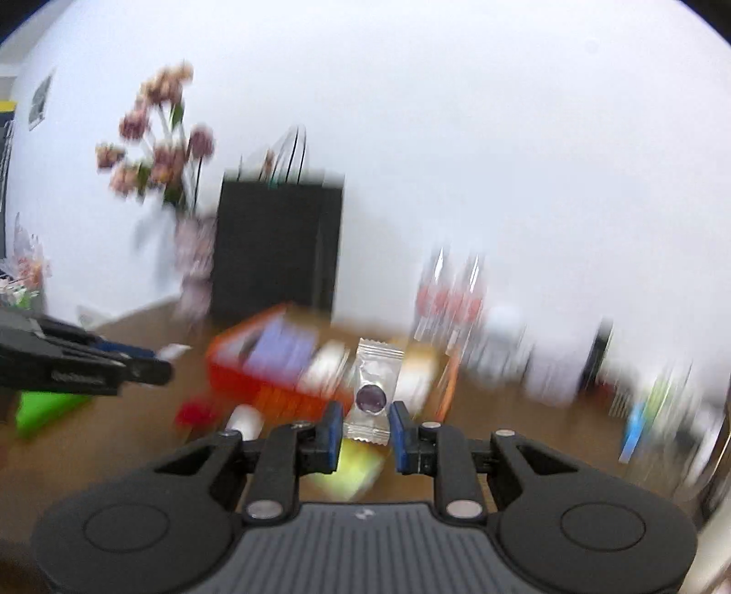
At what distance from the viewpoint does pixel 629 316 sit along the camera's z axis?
552mm

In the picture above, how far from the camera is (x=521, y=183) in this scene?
1.812 feet

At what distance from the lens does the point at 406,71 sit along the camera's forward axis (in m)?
0.541

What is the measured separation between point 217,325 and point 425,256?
1.533 ft

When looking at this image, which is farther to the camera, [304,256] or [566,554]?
[304,256]

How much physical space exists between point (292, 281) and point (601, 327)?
2.077 ft

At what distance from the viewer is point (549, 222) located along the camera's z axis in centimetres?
55.8

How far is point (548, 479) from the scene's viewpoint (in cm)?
6.1

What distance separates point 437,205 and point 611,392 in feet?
1.662

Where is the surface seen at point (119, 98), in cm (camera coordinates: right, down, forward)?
(-84.0, -79.4, 72.2)

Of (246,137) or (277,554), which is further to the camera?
(246,137)

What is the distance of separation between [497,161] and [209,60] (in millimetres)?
797

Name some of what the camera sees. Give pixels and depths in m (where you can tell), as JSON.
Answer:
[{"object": "dark round sweet", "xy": [373, 389]}, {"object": "orange container", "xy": [238, 370], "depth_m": 0.422}]

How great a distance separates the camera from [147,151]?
2.458 feet

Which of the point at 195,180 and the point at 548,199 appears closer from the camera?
the point at 548,199

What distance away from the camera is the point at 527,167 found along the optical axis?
0.539 metres

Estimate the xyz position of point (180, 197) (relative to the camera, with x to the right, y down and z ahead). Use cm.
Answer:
(-41.4, -29.8, 64.1)

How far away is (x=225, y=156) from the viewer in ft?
2.337
